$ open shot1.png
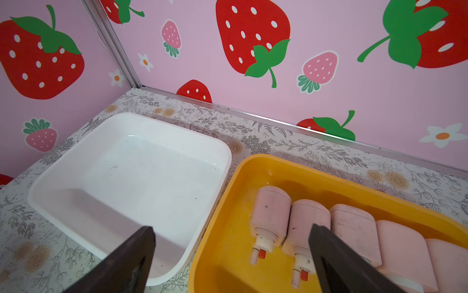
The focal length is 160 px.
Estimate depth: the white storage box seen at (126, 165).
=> 16.4 inches
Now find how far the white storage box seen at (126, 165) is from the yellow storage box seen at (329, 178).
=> 17.9 inches
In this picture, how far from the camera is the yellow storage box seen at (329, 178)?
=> 11.2 inches
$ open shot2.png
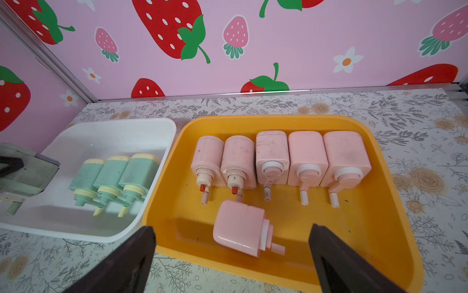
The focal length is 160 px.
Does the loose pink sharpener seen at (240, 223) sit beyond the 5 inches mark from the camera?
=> Yes
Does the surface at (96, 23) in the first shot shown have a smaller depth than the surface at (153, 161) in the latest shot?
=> No
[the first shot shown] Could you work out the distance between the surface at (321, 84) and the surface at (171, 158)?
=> 15.7 inches
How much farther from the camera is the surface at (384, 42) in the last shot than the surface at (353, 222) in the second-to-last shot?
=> 5.5 inches
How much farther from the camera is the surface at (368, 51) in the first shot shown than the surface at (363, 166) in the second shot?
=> 3.1 inches
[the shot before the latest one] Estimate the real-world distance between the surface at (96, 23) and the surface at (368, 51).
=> 28.9 inches
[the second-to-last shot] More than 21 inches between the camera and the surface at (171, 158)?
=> No
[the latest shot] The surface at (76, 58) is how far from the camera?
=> 22.2 inches
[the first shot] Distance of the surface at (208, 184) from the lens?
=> 14.5 inches
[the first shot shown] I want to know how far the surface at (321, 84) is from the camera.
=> 15.1 inches
